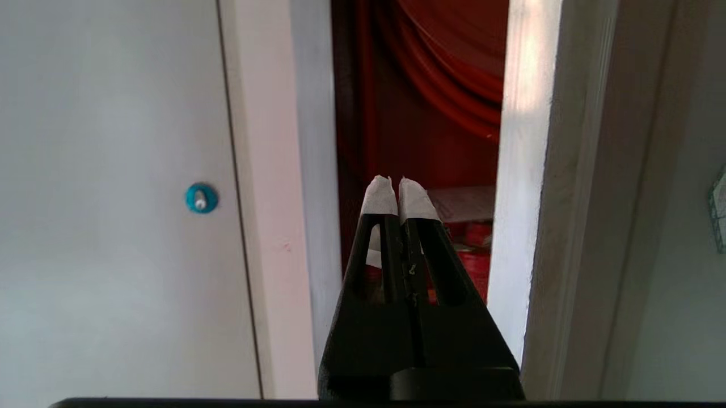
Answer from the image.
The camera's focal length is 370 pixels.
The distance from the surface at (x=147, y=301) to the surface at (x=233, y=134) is 32.0 cm.
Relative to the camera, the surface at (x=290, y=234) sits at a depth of 58.6 cm.
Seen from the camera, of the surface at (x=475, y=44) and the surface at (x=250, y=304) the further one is the surface at (x=250, y=304).
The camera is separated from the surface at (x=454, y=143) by 54.4 cm.
